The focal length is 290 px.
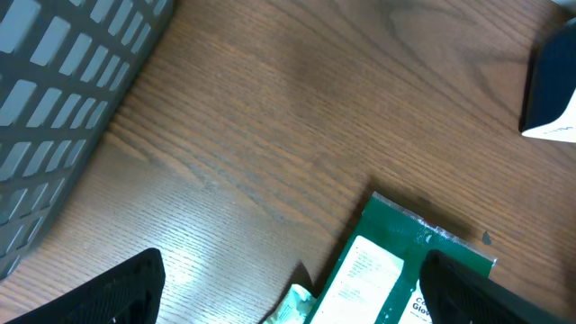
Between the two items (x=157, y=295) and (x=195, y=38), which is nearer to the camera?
(x=157, y=295)

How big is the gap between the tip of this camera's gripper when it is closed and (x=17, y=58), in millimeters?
155

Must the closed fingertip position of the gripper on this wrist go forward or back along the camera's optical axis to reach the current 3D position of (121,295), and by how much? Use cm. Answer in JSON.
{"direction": "back", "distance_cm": 2.1}

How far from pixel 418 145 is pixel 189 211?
253 mm

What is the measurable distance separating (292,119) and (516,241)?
0.960 feet

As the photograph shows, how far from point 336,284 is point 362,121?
0.547 feet

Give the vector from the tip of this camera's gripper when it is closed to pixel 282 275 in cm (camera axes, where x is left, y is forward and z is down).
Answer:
(0.8, 21.5, 8.7)

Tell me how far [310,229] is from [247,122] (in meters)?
0.130

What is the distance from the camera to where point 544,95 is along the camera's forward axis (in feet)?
0.990

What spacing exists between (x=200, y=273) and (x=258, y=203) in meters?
0.094

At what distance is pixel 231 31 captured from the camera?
297mm

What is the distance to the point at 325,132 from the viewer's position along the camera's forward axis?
309 millimetres

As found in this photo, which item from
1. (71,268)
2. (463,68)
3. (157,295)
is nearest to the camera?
(157,295)

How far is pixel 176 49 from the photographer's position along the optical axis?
29.3 centimetres

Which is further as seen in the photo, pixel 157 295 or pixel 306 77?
pixel 306 77

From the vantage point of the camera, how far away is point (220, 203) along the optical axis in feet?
0.990

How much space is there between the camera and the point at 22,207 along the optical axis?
0.205 meters

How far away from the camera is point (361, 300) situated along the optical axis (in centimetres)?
27.4

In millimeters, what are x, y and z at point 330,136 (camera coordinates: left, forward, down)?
(-43, 310, -27)

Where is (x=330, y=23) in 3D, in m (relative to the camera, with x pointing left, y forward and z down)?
(-0.043, 0.306, -0.145)

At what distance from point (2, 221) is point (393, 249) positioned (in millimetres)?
306

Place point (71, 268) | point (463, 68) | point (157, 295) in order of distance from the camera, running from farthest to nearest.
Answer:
point (463, 68)
point (71, 268)
point (157, 295)

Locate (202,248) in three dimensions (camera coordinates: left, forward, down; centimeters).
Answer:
(9.1, 30.2, 9.0)

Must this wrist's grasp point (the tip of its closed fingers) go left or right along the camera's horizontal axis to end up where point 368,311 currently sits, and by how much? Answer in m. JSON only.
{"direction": "right", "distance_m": 0.074}

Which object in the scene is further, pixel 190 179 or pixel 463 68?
pixel 463 68

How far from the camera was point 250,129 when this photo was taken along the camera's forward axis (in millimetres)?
302

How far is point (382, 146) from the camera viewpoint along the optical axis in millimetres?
315
